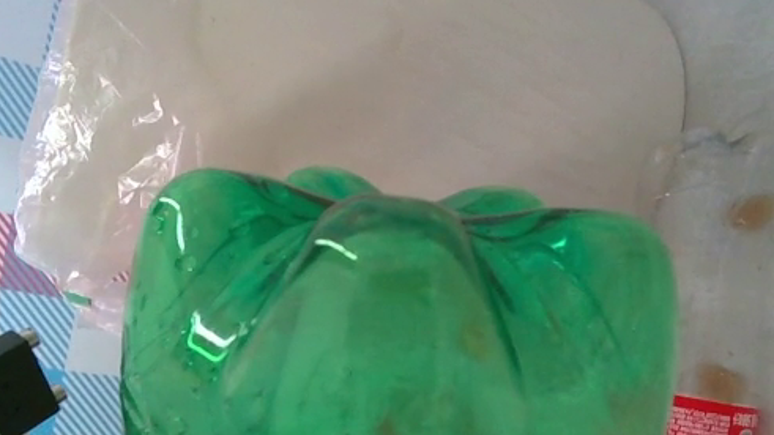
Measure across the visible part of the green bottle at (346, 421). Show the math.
Real size: about 6.0 cm
Edges: (125, 421), (664, 421)
Size in the image = 664 - 125 = 539 px
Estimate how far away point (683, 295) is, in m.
0.318
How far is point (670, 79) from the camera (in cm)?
32.7
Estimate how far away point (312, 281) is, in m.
0.064
